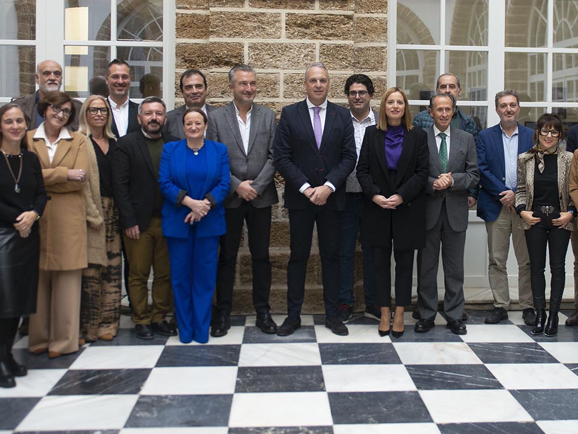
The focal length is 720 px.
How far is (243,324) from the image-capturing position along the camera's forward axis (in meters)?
5.18

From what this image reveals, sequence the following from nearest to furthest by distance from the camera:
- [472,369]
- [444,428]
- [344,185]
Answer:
[444,428]
[472,369]
[344,185]

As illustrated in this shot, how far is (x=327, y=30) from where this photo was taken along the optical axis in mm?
5257

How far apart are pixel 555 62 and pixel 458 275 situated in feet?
6.97

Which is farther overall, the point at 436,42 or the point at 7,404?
the point at 436,42

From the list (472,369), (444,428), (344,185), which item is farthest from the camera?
(344,185)

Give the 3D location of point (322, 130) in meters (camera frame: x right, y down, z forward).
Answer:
(0.23, -0.59, 4.90)

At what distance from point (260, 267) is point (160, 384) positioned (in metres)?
1.27

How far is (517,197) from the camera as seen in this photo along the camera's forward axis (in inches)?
194

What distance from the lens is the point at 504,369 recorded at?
419 centimetres

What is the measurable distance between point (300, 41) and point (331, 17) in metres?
0.29

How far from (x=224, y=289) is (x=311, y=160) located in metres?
1.04

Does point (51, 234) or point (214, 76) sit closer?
point (51, 234)

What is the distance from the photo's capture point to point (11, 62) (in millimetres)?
5626

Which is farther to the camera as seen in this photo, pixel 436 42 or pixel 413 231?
pixel 436 42

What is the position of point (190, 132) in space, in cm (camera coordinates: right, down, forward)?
(-61, -54, 454)

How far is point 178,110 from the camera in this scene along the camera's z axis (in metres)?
5.05

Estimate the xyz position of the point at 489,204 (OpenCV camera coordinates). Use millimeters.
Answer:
(1459, -95, 5138)

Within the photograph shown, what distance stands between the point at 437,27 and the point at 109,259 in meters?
3.12

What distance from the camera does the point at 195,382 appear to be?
13.0ft

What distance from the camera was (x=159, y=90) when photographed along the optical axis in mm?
5662

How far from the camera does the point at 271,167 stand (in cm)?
491

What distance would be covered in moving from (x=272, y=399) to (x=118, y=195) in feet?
5.71
